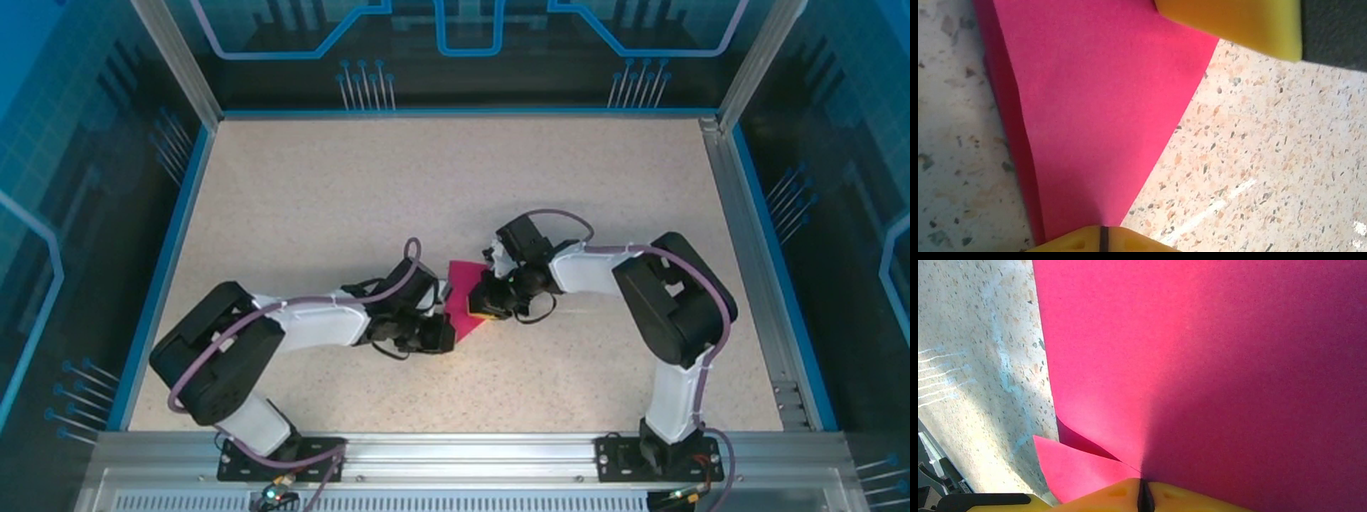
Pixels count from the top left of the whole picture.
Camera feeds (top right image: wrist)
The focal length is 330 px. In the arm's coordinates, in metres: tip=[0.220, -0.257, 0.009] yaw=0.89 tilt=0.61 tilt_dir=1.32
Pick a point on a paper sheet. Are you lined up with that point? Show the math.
Paper sheet: at (1092, 82)
Going straight down, the gripper lands at: (1099, 239)
Gap right in the image ≈ -0.004 m
Gap up in the image ≈ 0.046 m
Image right, in the arm's axes = (cos(yaw), sin(yaw)) = (cos(0.89), sin(0.89)) = (0.629, 0.777)
Image up, in the arm's axes = (-sin(yaw), cos(yaw)) = (-0.777, 0.629)
Move = gap right * image right + gap up * image up = -0.004 * (0.629, 0.777) + 0.046 * (-0.777, 0.629) = (-0.038, 0.026) m
Target = tip + move = (0.220, -0.257) + (-0.038, 0.026) = (0.182, -0.231) m
Distance to move = sqrt((-0.038)^2 + 0.026^2) = 0.046 m
Lined up (within 0.02 m)? 0.046 >= 0.02, so no
